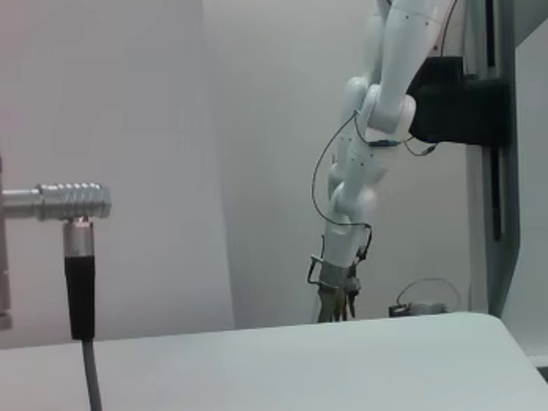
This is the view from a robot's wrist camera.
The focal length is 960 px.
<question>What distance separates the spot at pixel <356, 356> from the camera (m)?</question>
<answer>0.65m.</answer>
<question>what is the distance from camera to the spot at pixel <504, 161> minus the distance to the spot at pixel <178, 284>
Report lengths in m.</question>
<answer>1.16m.</answer>
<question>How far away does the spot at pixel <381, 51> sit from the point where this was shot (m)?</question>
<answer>2.02m.</answer>
